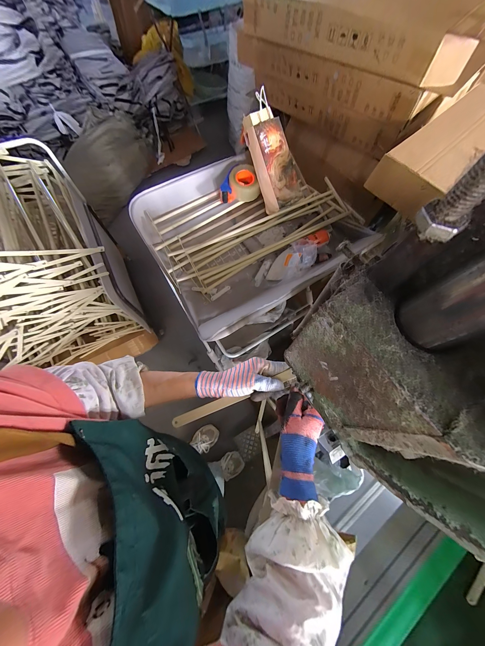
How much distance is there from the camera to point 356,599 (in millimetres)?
523

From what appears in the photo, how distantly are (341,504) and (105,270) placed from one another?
187.3 cm

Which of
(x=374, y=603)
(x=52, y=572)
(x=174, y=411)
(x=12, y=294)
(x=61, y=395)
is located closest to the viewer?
(x=52, y=572)

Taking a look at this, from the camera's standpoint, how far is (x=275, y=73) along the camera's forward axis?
1.069 meters

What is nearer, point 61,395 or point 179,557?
point 179,557

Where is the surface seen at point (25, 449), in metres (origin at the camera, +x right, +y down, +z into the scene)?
(-0.195, 0.114, 0.196)

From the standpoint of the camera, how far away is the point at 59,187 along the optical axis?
1285mm

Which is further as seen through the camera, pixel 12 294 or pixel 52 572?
pixel 12 294

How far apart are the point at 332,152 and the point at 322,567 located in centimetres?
148.9

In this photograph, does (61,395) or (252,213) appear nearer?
(61,395)

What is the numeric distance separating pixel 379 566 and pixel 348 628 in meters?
0.151

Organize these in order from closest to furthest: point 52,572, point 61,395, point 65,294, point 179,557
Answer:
1. point 52,572
2. point 179,557
3. point 61,395
4. point 65,294

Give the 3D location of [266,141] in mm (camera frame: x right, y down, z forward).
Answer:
(86, -655, 786)

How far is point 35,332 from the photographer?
1060 millimetres

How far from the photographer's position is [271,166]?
0.821m

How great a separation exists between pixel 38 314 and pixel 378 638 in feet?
4.800

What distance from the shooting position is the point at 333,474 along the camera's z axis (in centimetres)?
119.7

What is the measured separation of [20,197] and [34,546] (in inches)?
68.19

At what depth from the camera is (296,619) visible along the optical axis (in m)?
0.226

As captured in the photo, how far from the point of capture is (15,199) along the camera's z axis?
3.951 feet

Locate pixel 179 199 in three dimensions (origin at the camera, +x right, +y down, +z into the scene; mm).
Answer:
(-264, -521, 919)

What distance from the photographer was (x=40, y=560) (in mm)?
155

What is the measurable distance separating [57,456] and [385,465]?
30.4cm
